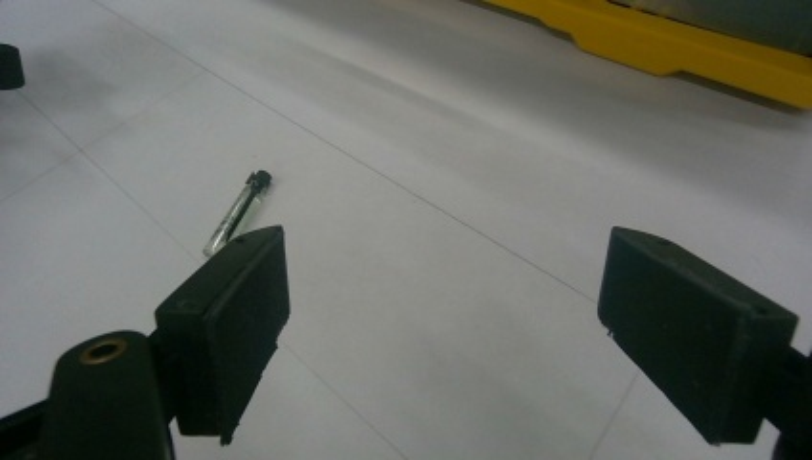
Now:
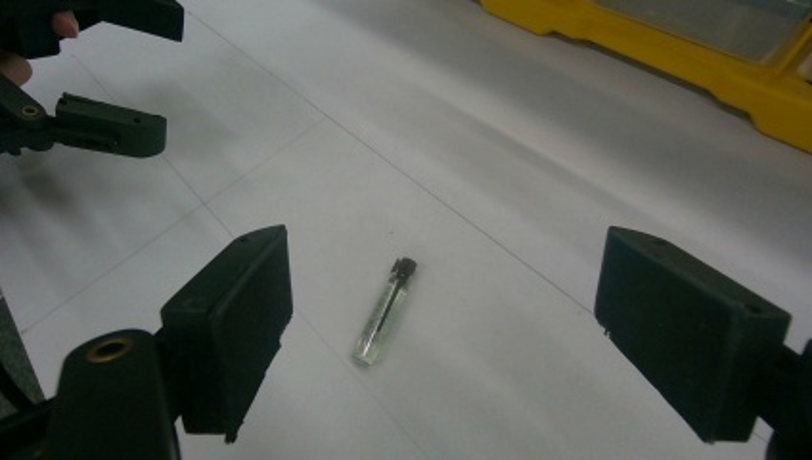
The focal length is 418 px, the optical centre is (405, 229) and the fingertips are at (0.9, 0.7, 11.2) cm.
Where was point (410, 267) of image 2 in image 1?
[265, 179]
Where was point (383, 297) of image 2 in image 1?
[236, 202]
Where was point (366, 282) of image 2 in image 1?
[225, 196]
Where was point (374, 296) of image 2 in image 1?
[229, 204]
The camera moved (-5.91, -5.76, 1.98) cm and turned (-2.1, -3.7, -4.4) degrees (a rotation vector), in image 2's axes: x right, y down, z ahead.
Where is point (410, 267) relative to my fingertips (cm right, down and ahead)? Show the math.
Match in image 1: (265, 179)
Lens distortion: small
Corrected for the turn = (265, 179) rotated by (2.1, 3.7, 4.4) degrees = (298, 155)
Parallax in x = 298 − 410 = -112 px
Pixels from centre = 298 − 405 = -107 px
Depth = (focal length × move right − pixels from centre × move ahead) ÷ parallax = (418 × (-5.91) − (-107) × 1.98) ÷ (-112) = (-2470.38 − (-211.86)) ÷ (-112) = -2258.52 ÷ (-112) = 20.2 cm
Right of the camera = (x − centre x) × depth ÷ focal length = (410 − 405) × 20.2 ÷ 418 = 0.2 cm
Down from the camera = (y − centre y) × depth ÷ focal length = (267 − 229) × 20.2 ÷ 418 = 1.8 cm
From the fingertips = (right, down, depth) − fingertips = (0.2, 1.8, 20.2) − (0.9, 0.7, 11.2) = (-0.7, 1.1, 9.0) cm
Between the fingers? no
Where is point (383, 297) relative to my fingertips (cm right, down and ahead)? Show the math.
Match in image 1: (236, 202)
Lens distortion: small
Corrected for the turn = (236, 202) rotated by (2.1, 3.7, 4.4) degrees = (269, 176)
Parallax in y = 176 − 297 = -121 px
Pixels from centre = 176 − 229 = -53 px
Depth = (focal length × move down − pixels from centre × move ahead) ÷ parallax = (418 × (-5.76) − (-53) × 1.98) ÷ (-121) = (-2407.68 − (-104.94)) ÷ (-121) = -2302.74 ÷ (-121) = 19.0 cm
Right of the camera = (x − centre x) × depth ÷ focal length = (383 − 405) × 19.0 ÷ 418 = -1.0 cm
Down from the camera = (y − centre y) × depth ÷ focal length = (297 − 229) × 19.0 ÷ 418 = 3.1 cm
From the fingertips = (right, down, depth) − fingertips = (-1.0, 3.1, 19.0) − (0.9, 0.7, 11.2) = (-1.9, 2.4, 7.8) cm
Between the fingers? no
